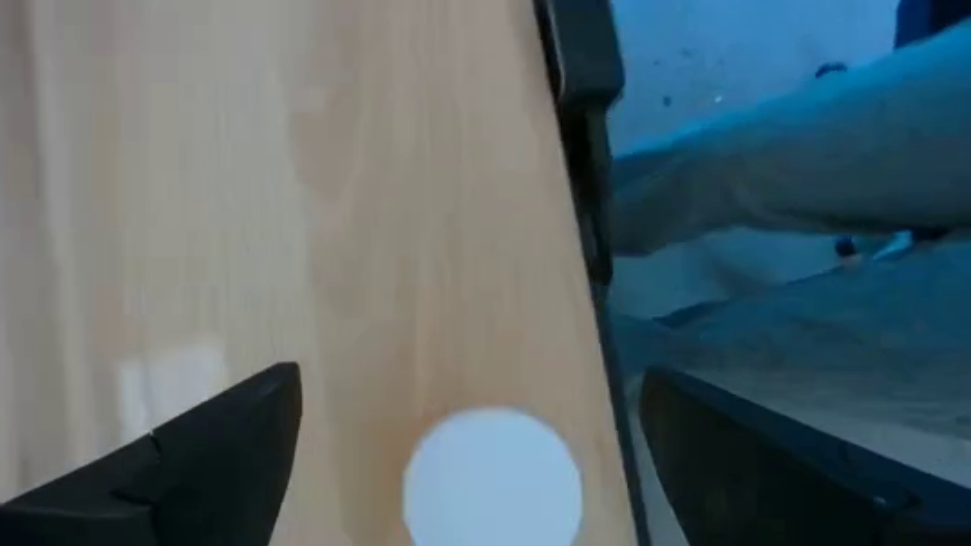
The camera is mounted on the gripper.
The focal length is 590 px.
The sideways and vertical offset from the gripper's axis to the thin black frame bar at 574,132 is 0.053 m right and 0.038 m up.
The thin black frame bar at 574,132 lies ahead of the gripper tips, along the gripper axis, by 0.147 m.
